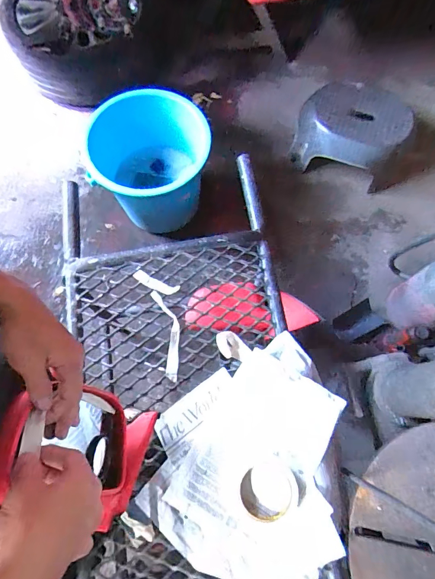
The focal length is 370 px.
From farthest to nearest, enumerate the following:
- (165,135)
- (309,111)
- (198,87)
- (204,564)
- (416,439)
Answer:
(198,87), (309,111), (165,135), (416,439), (204,564)

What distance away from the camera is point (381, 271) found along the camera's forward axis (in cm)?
125.4

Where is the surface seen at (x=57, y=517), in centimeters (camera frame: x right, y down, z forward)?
(-11.1, 15.8, 25.3)

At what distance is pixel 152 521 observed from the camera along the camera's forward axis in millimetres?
567

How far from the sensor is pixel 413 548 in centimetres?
57.8

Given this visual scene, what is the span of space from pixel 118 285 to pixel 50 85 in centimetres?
121.3

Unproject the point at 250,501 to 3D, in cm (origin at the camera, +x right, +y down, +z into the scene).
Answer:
(5.3, 33.4, 57.6)

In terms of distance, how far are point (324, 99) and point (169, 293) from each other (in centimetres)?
102.1

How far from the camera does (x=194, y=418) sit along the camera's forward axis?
0.614 m

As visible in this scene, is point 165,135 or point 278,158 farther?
point 278,158

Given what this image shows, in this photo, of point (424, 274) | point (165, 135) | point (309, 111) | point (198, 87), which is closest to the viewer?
point (424, 274)

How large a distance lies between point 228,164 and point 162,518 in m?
1.255

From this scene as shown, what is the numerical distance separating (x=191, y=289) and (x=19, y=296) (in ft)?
1.246

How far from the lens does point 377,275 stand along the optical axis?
125.5 centimetres

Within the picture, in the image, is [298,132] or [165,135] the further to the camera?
[298,132]

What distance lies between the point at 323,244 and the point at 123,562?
3.614 ft

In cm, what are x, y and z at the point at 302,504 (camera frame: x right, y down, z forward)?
(13.4, 33.9, 57.6)

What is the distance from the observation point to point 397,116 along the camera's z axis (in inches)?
47.80

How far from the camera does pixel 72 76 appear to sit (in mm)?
1455

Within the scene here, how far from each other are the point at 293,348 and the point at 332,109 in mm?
997

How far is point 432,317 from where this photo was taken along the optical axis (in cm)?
99.6

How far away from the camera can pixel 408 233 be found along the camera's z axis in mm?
1348

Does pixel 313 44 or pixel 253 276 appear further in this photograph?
pixel 313 44
